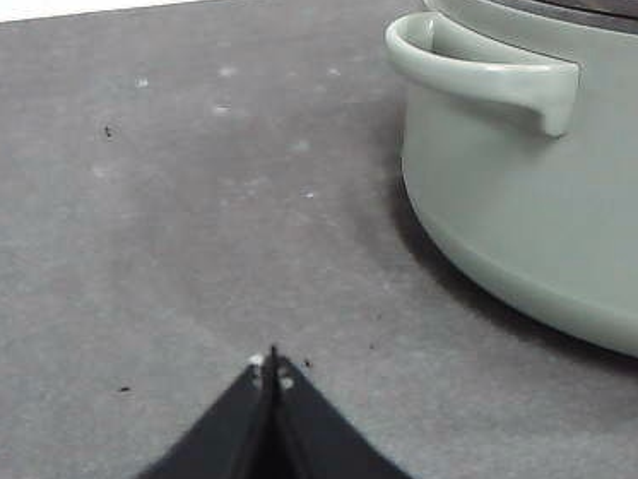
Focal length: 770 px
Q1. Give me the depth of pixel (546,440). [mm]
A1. about 279 millimeters

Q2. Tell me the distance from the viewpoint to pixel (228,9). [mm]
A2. about 731 millimeters

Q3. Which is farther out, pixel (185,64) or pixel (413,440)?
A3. pixel (185,64)

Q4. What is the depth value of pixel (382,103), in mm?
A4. about 536 millimeters

